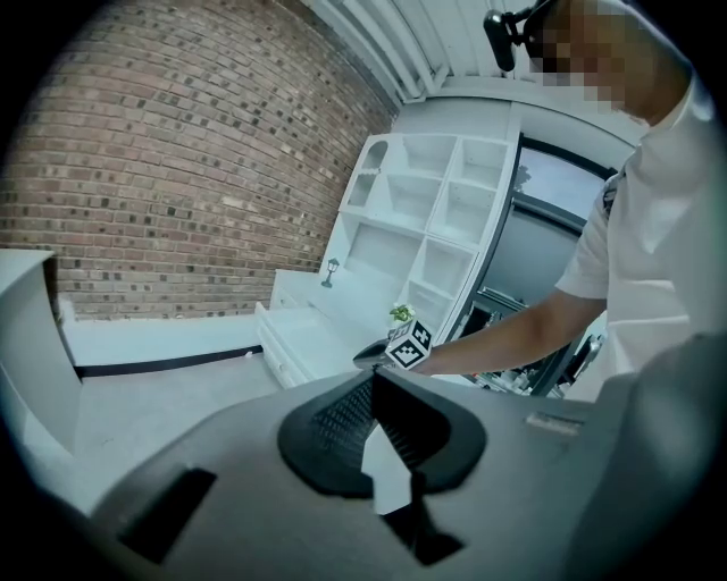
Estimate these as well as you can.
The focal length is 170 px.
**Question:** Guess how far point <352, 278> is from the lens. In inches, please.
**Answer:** I'd say 58.0 inches.

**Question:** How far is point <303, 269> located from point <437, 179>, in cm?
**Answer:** ~116.2 centimeters

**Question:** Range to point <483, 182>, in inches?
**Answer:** Depth: 34.9 inches.

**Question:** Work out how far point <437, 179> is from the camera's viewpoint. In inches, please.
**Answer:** Somewhere near 32.5 inches.

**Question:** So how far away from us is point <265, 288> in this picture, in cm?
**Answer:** Approximately 116.7 centimeters.

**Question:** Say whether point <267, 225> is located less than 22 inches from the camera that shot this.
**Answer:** No.

